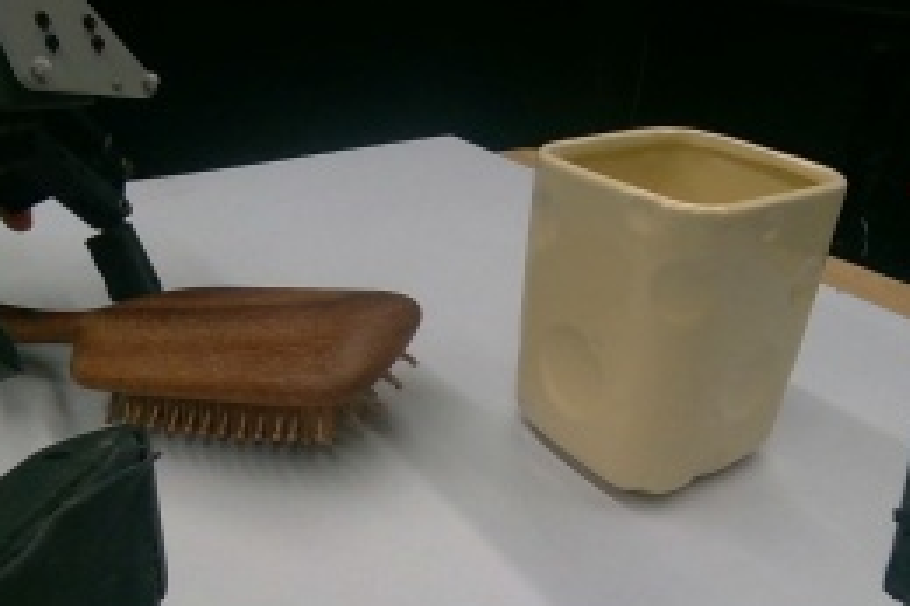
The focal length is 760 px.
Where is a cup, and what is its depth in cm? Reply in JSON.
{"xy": [680, 215], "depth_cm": 21.1}
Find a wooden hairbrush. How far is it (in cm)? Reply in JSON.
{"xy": [246, 366], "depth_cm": 25.7}
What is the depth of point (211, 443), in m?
0.296
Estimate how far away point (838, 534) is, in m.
0.260
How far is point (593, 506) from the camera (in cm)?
27.0
